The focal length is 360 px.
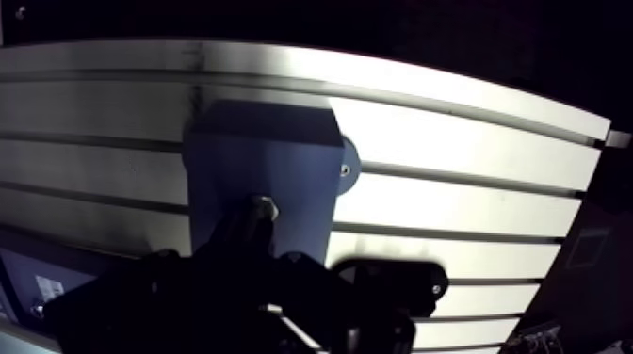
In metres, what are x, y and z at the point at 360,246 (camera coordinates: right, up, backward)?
(0.037, -0.046, -0.277)

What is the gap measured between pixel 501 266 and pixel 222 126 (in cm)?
26.9

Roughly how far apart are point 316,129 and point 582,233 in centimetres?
194.6

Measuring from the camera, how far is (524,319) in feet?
5.689

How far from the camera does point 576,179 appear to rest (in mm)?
252

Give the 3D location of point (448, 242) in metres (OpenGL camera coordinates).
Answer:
(0.111, -0.045, -0.278)

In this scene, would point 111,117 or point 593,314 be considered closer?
point 111,117

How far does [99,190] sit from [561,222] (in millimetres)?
398

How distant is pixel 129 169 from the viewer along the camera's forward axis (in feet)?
0.794

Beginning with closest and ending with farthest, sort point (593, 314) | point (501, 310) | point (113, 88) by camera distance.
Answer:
point (113, 88) < point (501, 310) < point (593, 314)

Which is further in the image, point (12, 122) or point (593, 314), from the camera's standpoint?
point (593, 314)

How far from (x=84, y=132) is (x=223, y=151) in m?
0.145

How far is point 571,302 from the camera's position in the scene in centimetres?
172.6

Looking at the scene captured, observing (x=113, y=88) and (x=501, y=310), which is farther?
(x=501, y=310)

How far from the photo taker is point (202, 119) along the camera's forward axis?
0.179 meters

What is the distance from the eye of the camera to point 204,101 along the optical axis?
0.728ft

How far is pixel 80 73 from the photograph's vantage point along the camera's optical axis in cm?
21.2

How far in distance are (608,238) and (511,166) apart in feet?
6.631

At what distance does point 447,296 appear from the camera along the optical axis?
1.005 feet

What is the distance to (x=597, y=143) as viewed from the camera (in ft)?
0.803

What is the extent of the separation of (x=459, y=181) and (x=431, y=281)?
0.286 feet

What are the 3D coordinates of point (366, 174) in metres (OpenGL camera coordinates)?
(0.037, 0.008, -0.248)

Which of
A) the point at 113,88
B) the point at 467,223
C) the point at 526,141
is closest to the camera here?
the point at 113,88
